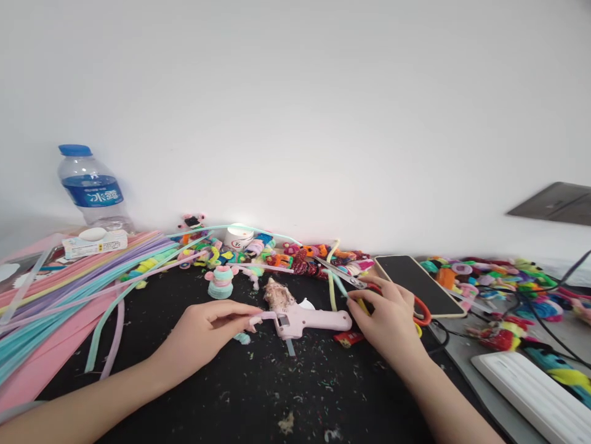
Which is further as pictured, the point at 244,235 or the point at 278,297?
the point at 244,235

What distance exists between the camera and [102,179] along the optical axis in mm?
240

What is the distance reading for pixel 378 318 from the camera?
276 mm

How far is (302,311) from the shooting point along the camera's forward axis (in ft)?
0.955

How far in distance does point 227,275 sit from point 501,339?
0.419 meters

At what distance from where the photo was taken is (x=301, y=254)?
1.192 feet

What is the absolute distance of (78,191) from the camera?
226 millimetres

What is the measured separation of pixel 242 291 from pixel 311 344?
0.136m

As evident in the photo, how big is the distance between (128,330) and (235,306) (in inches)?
6.02

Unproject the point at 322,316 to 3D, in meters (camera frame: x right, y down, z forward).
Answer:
(0.037, 0.185, 0.297)

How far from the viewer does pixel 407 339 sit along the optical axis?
0.844ft

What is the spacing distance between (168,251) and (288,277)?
0.758ft

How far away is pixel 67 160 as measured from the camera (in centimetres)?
20.8

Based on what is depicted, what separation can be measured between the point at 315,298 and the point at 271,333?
10.3cm

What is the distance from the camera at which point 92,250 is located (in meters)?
0.263

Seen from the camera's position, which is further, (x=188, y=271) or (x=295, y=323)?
(x=188, y=271)

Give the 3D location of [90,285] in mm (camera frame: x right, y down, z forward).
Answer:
(-288, 121, 225)

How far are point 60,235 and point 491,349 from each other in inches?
29.50

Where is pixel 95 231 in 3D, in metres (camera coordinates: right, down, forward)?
(-0.329, 0.020, 0.266)

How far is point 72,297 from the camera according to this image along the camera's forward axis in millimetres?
207
